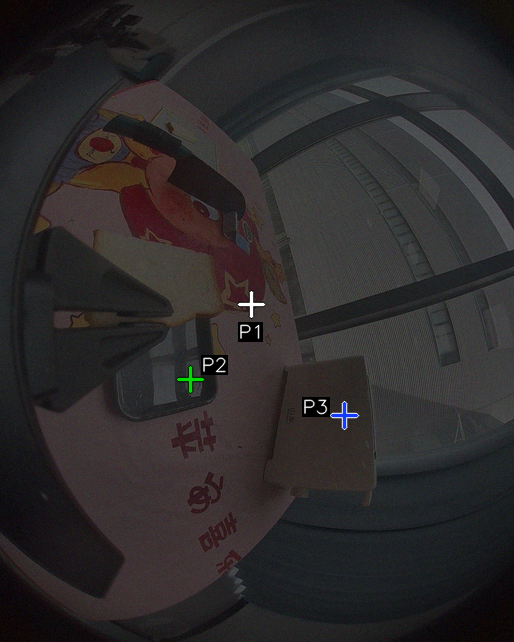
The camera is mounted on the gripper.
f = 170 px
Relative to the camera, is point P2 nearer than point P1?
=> yes
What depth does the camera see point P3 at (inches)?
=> 8.7 inches
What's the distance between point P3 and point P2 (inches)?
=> 8.6 inches
